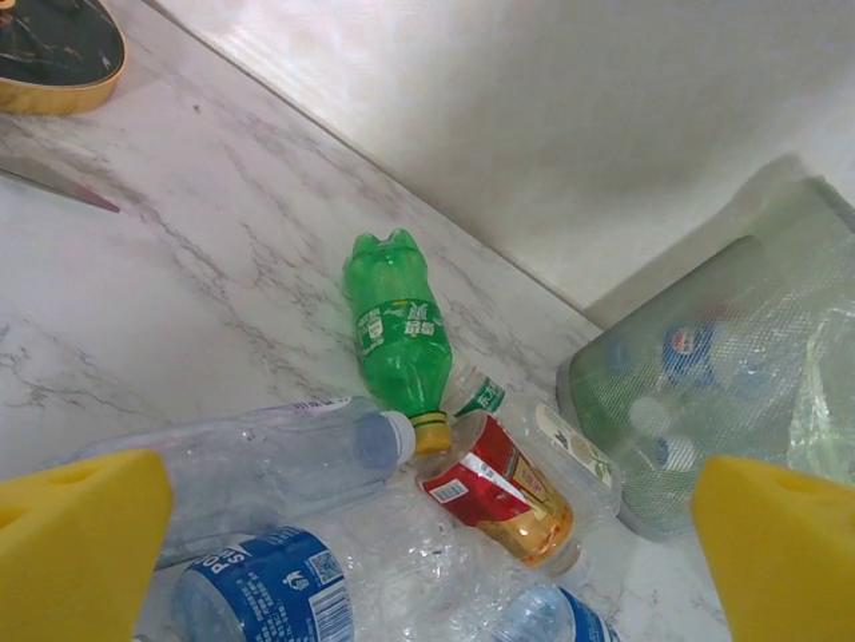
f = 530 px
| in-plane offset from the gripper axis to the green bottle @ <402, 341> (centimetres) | left by 1.9 and down by 10.4 |
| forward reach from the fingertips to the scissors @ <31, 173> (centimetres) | 20.6 |
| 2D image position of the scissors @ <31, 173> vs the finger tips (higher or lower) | higher |
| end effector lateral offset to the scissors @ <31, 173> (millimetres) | left by 215 |
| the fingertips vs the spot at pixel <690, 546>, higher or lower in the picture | higher |
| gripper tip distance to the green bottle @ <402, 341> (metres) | 0.239 |
